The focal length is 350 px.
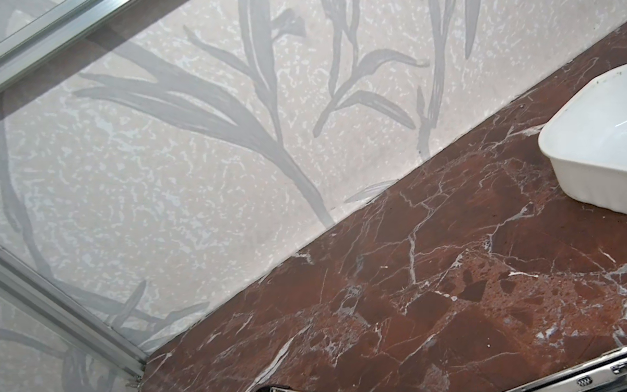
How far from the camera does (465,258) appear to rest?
36.2 centimetres

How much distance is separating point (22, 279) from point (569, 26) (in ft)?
3.039

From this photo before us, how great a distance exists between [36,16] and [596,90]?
2.132 ft

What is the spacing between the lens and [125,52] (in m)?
0.505

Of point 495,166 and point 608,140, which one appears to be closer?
point 608,140

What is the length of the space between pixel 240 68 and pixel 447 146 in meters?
0.354

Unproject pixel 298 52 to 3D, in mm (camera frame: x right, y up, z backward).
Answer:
(-15, 192, -530)

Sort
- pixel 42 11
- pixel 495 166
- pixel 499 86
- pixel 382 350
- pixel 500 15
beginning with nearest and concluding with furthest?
pixel 382 350 → pixel 495 166 → pixel 42 11 → pixel 500 15 → pixel 499 86

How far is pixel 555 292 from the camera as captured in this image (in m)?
0.273

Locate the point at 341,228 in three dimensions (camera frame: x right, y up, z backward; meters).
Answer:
(0.050, -0.049, -0.561)

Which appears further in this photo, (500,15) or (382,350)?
(500,15)

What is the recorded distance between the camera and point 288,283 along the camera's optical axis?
0.533 m

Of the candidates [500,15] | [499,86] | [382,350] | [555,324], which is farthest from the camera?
[499,86]

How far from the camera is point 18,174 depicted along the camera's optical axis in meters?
0.540

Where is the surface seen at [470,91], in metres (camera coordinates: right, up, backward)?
(0.273, 0.168, -0.574)

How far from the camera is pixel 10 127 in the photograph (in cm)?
51.9

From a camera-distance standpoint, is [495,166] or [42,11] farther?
[42,11]

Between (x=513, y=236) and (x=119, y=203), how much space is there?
1.765ft

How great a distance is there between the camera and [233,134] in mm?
556

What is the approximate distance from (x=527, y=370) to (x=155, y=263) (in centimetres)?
54.6

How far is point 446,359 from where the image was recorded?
292mm

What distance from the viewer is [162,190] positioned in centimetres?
57.0

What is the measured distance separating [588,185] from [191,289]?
0.589 metres
